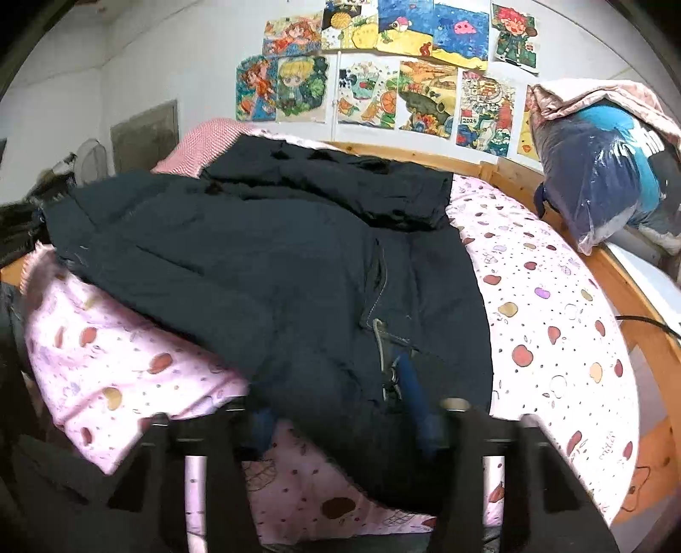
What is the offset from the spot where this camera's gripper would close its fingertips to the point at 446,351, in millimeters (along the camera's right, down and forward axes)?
(63, 4, 23)

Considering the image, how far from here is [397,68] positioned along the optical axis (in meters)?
0.82

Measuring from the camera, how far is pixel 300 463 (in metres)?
0.11

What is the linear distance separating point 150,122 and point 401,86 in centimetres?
162.6

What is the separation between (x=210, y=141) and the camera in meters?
0.55

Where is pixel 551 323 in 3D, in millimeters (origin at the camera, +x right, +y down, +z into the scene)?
(173, 31, 167)

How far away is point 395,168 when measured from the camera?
0.51 m

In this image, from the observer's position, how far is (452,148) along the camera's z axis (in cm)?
97.7

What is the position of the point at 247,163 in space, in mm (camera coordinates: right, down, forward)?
(-174, -220, 416)

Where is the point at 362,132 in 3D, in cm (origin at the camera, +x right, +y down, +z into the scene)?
(8.5, -69.0, 103.7)

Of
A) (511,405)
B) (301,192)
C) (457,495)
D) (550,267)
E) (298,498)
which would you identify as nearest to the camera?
(457,495)

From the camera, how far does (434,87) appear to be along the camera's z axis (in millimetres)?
838

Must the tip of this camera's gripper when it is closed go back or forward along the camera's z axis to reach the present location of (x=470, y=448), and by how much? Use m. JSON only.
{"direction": "back", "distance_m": 0.073}

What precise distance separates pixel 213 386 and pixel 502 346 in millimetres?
188

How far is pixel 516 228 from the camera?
34.1 centimetres

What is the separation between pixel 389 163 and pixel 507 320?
451 millimetres

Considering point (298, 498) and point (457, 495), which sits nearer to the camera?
point (457, 495)

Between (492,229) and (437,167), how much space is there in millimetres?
797

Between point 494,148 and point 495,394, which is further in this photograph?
point 494,148

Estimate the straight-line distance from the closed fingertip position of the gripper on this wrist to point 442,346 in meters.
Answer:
0.07

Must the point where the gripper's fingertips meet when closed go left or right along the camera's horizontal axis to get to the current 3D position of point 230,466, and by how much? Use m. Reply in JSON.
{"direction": "left", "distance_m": 0.031}

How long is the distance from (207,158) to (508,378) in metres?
0.69

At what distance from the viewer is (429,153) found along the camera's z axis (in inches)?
38.97

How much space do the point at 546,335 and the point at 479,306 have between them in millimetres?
64

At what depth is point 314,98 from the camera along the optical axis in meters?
0.98

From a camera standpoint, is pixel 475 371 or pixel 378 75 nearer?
pixel 475 371

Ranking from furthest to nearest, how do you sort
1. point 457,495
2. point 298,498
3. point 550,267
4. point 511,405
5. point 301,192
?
point 301,192 → point 550,267 → point 511,405 → point 298,498 → point 457,495
